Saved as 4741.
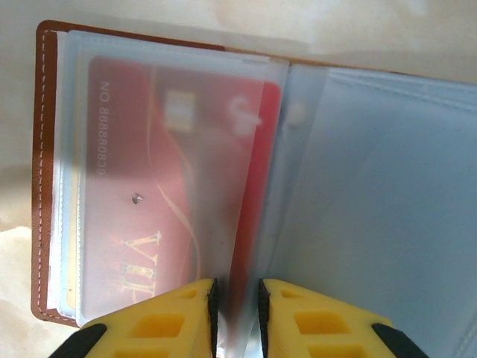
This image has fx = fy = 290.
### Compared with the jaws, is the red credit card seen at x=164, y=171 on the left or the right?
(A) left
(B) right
A

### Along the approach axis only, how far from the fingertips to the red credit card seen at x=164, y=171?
0.9 centimetres

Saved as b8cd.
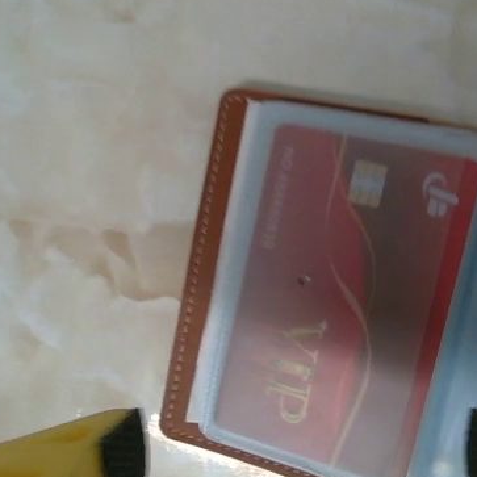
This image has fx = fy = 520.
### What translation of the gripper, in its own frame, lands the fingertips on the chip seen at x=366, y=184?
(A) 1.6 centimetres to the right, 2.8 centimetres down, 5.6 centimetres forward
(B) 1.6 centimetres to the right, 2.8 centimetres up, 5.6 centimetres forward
B

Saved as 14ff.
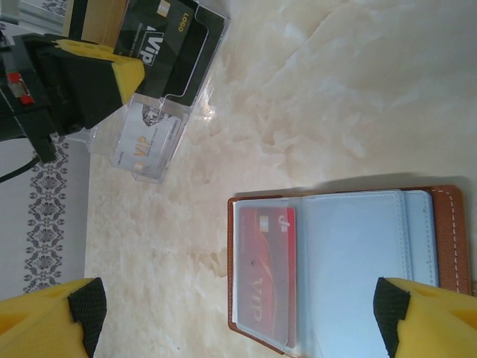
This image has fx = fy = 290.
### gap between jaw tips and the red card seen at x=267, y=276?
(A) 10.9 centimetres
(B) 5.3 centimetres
A

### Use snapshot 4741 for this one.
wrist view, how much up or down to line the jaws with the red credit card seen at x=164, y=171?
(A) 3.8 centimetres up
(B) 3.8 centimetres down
A

